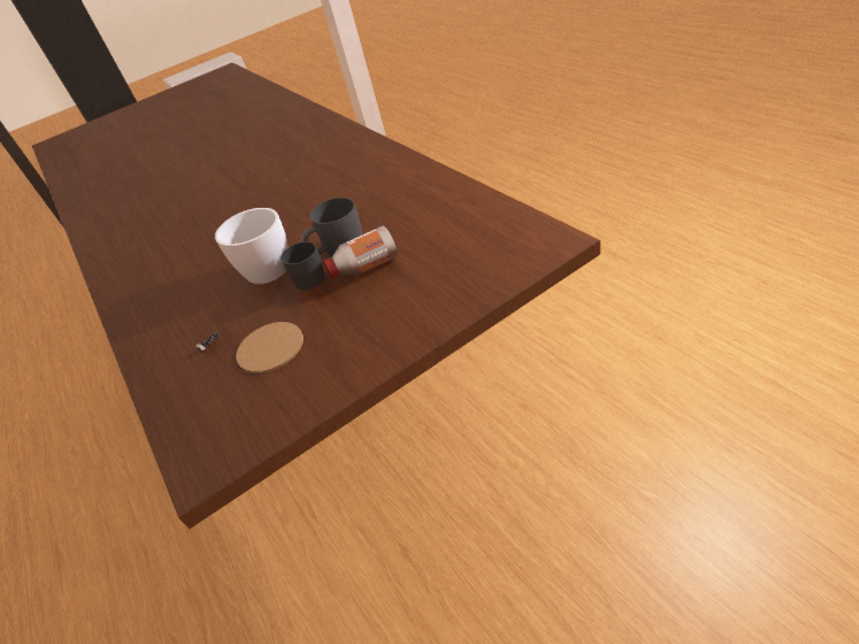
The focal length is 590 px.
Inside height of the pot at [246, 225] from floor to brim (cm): 9
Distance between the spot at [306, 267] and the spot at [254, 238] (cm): 16
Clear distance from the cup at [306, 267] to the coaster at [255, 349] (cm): 8
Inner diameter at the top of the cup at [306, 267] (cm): 5
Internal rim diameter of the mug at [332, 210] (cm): 7
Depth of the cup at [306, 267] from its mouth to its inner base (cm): 5
